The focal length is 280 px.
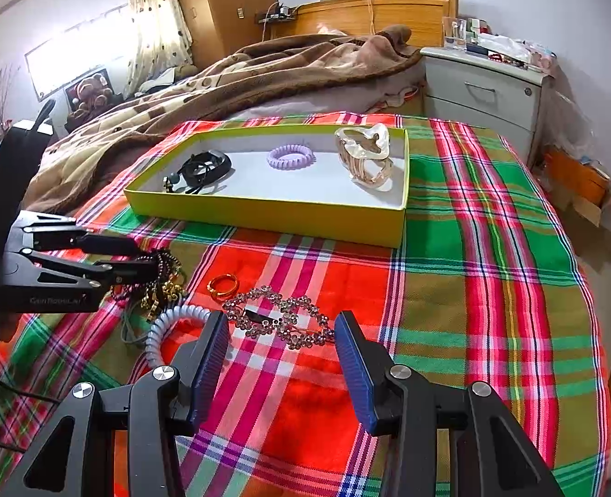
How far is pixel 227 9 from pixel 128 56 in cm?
101.5

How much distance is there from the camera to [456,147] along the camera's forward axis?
0.957 feet

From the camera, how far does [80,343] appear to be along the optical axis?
6.12 inches

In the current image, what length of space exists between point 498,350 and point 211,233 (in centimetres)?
23.0

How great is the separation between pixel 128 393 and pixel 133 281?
136mm

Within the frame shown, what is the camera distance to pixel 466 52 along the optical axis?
2.025 feet

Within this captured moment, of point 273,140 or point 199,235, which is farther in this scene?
point 273,140

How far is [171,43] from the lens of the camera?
6.026 ft

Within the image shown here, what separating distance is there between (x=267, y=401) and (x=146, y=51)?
2.78m

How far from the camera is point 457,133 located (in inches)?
12.75

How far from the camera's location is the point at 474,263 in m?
0.17

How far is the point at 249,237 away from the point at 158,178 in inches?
6.67

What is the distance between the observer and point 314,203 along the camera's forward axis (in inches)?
7.36

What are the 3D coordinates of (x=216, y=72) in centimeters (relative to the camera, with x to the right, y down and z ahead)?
(-42.0, -87.5, 115.6)

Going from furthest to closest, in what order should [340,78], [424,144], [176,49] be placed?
[176,49]
[340,78]
[424,144]

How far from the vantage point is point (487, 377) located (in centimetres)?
11.8

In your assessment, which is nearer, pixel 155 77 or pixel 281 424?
pixel 281 424

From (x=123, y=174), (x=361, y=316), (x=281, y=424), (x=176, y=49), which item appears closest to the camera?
(x=281, y=424)

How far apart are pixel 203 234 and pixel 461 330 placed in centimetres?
20.9

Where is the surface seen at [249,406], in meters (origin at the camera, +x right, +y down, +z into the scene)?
(-0.027, 0.081, 0.127)

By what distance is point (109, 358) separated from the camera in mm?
147

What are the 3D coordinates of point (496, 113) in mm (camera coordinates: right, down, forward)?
(562, -382, 613)

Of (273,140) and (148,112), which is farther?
(148,112)
